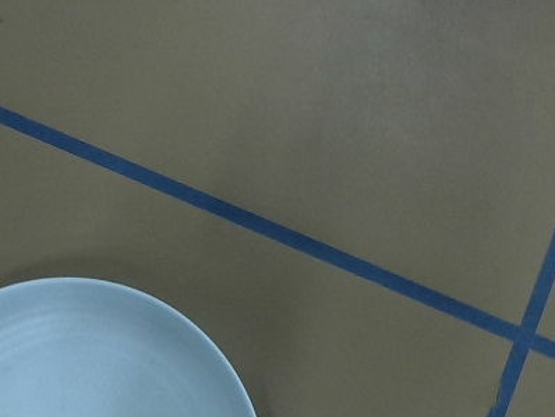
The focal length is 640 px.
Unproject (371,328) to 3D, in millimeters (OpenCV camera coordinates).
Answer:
(57, 73, 392)

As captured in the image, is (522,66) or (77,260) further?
(522,66)

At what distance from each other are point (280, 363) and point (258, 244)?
7.3 cm

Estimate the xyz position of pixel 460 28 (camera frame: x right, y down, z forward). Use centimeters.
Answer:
(11.9, -11.7, 42.2)

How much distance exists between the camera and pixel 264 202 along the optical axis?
40.2cm

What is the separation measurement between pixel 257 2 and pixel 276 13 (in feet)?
0.049

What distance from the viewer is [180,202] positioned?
1.314 feet

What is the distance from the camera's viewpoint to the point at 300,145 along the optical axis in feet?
1.338

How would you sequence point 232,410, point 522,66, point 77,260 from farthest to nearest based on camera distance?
point 522,66 → point 77,260 → point 232,410

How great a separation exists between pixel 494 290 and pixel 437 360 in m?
0.056

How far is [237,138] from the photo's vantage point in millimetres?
408

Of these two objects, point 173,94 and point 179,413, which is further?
point 173,94

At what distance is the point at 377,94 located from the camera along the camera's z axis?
0.414 metres

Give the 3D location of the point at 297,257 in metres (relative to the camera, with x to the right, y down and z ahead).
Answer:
(0.012, 0.030, 0.397)

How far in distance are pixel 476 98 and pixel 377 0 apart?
0.090m

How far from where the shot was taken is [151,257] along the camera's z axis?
1.297 ft

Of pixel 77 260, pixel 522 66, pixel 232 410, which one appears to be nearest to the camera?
pixel 232 410

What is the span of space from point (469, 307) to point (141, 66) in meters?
0.255

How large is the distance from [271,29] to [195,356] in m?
0.211

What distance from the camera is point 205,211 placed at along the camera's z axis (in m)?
0.400

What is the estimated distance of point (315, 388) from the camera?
38.6 cm

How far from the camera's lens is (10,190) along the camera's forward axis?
39.9 centimetres

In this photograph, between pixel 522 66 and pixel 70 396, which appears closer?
pixel 70 396
